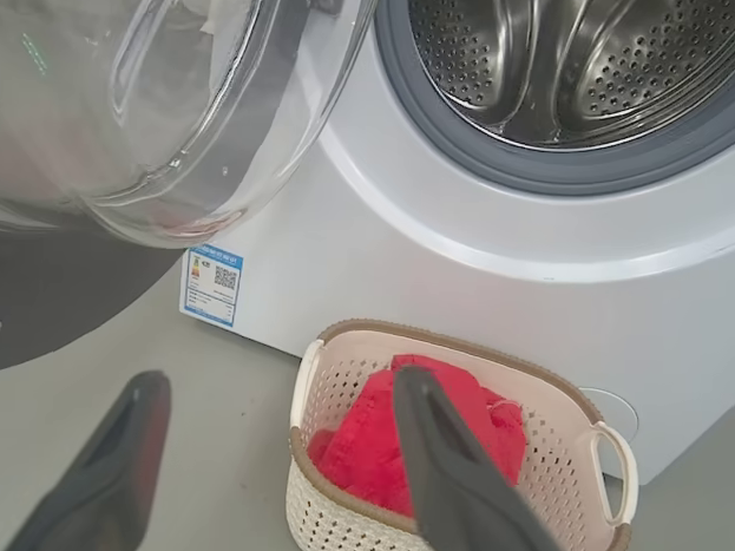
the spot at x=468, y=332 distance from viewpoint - 640 millimetres
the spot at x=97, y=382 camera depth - 586 millimetres
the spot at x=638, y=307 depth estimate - 571 millimetres
